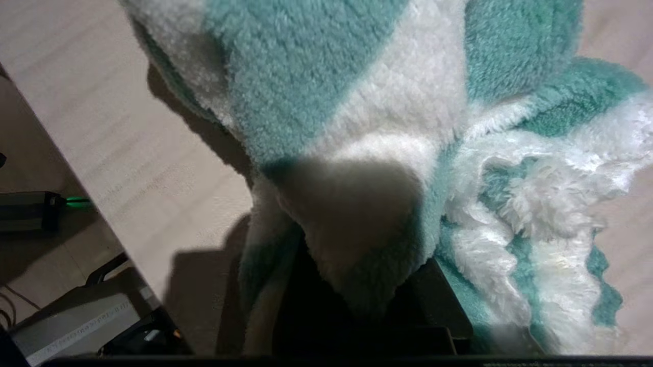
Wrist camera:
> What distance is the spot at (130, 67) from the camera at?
10.5 cm
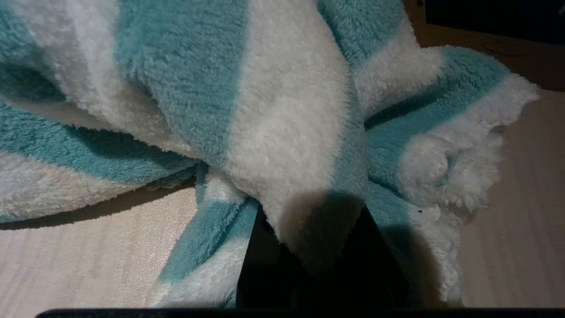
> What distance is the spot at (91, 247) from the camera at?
13.1 cm
